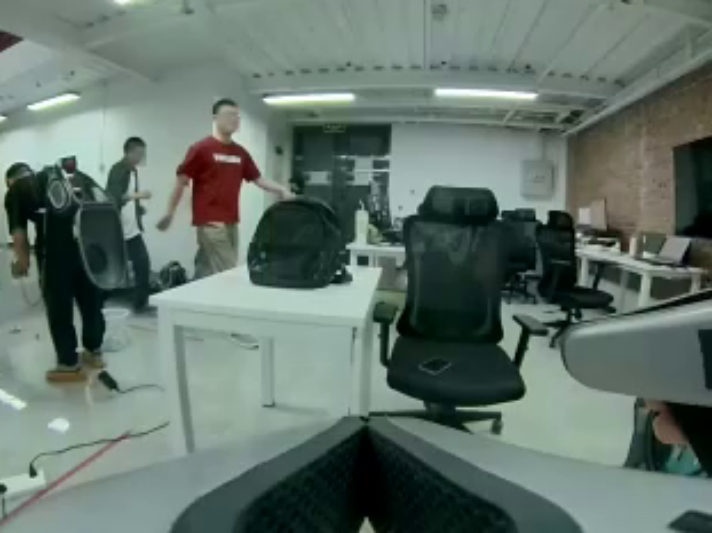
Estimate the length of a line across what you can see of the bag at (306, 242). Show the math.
Real span ≈ 31.6 cm
Opposite edges: (250, 242), (344, 242)
Span in pixels = 344 − 250 = 94 px
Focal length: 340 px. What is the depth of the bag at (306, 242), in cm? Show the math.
Depth = focal length × real span ÷ span in pixels = 340 × 31.6 ÷ 94 = 114.3 cm
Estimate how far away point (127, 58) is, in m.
3.461
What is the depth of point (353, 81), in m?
4.248
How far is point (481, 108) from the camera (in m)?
4.855
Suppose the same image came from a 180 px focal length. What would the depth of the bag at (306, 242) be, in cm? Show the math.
Depth = focal length × real span ÷ span in pixels = 180 × 31.6 ÷ 94 = 60.5 cm
